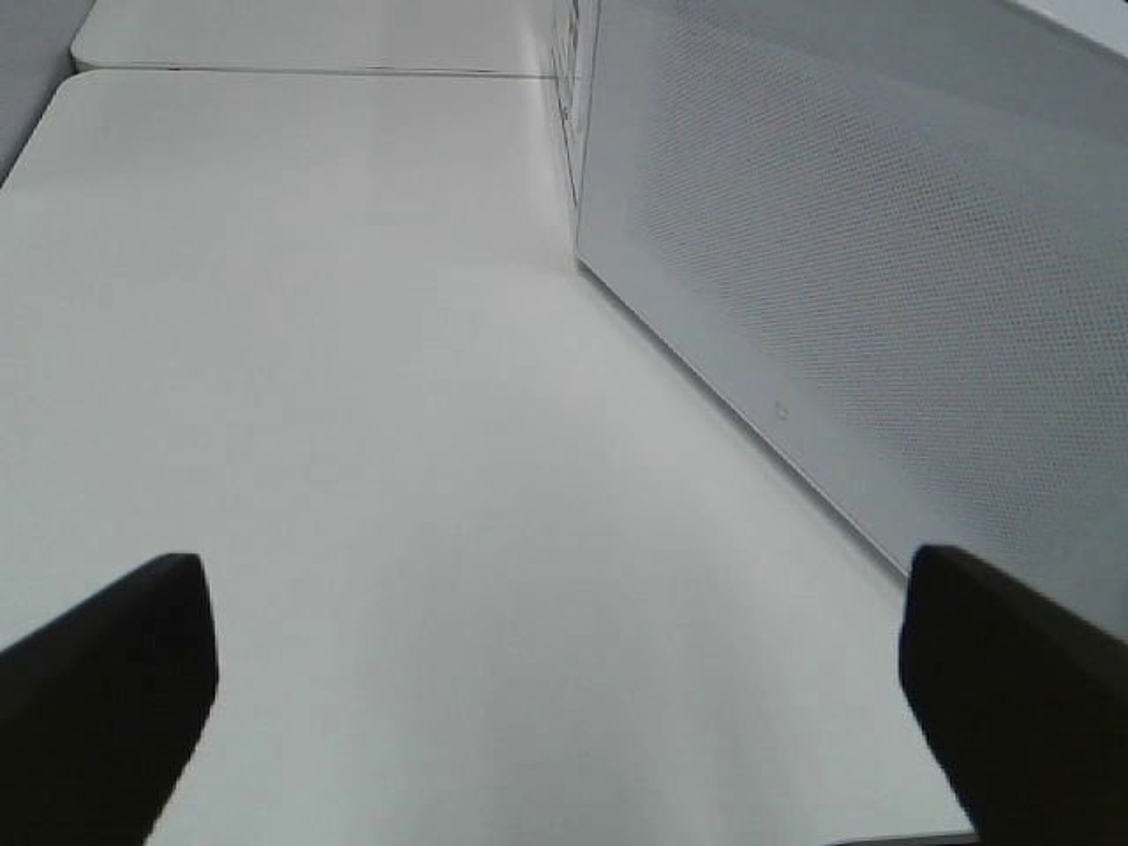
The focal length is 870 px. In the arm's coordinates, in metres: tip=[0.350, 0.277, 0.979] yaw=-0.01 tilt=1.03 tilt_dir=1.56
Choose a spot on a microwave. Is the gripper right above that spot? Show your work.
Microwave: at (855, 203)
Where the gripper would land: below the image
Offset right in the image ≈ 0.118 m
Offset up in the image ≈ 0.217 m
Image right, in the arm's axes = (cos(yaw), sin(yaw)) = (cos(-0.01), sin(-0.01)) = (1.000, -0.010)
Image up, in the arm's axes = (-sin(yaw), cos(yaw)) = (0.010, 1.000)
Move = offset right · image right + offset up · image up = 0.118 · (1.000, -0.010) + 0.217 · (0.010, 1.000) = (0.120, 0.216) m
Goal = tip + move = (0.350, 0.277) + (0.120, 0.216) = (0.470, 0.493) m
Length of the move = √(0.120² + 0.216²) = 0.247 m
Lined up (within 0.02 m)? 0.247 ≥ 0.02, so no
